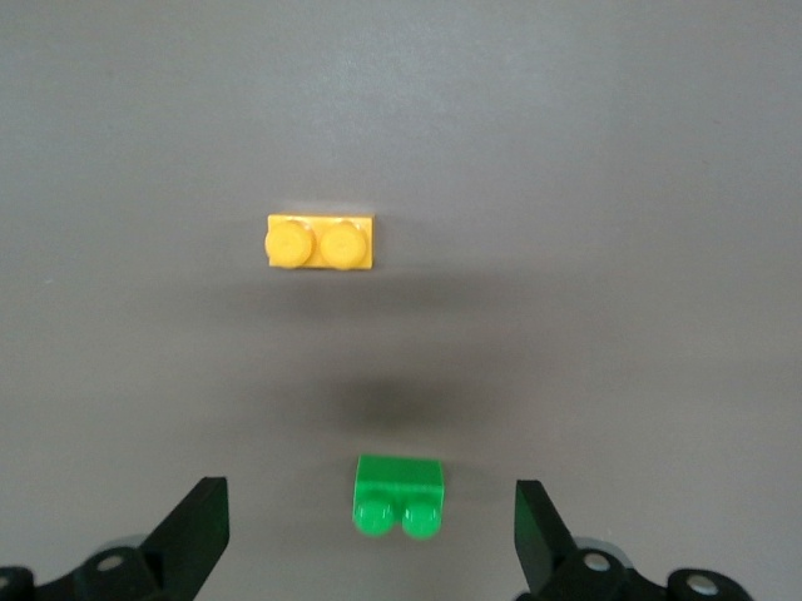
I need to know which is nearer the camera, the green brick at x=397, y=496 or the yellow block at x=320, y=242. the yellow block
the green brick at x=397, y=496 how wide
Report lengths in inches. 2.5 inches
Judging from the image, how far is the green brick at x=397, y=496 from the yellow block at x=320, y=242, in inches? 7.1 inches
